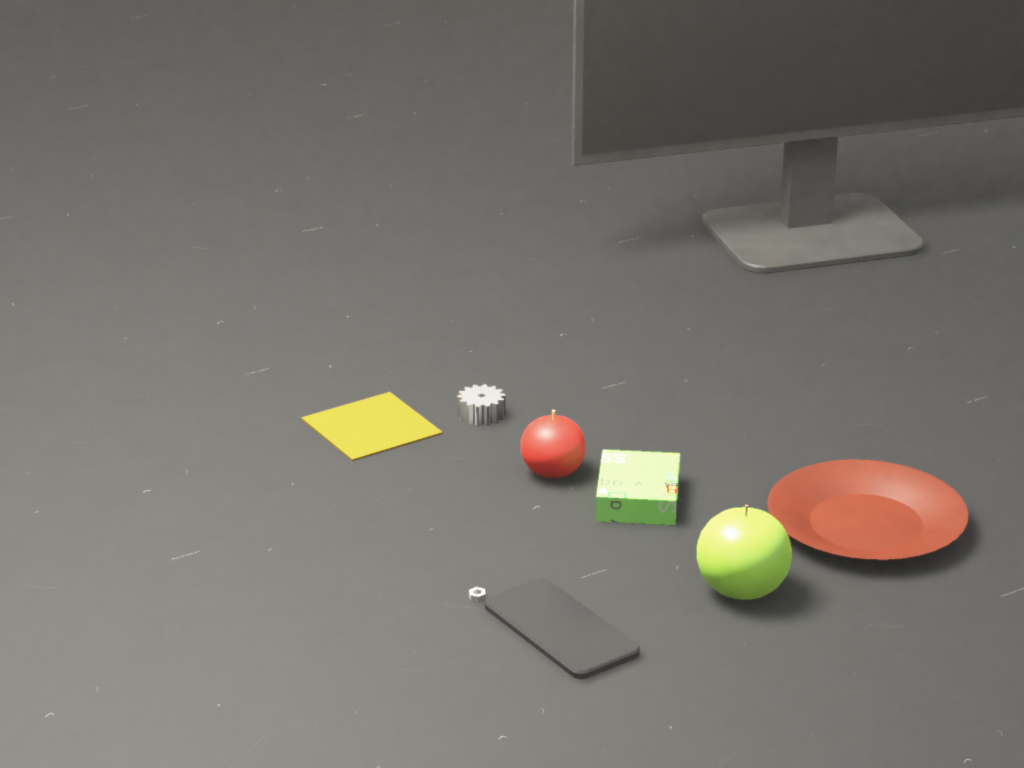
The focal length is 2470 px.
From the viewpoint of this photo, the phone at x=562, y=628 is 2.08 meters away.
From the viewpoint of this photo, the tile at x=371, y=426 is 2.41 meters away.
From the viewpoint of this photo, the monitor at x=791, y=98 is 2.74 meters away.
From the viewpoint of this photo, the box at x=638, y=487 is 2.25 meters away.
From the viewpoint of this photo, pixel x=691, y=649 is 2.06 meters away.
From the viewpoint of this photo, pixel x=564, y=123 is 3.14 meters away.
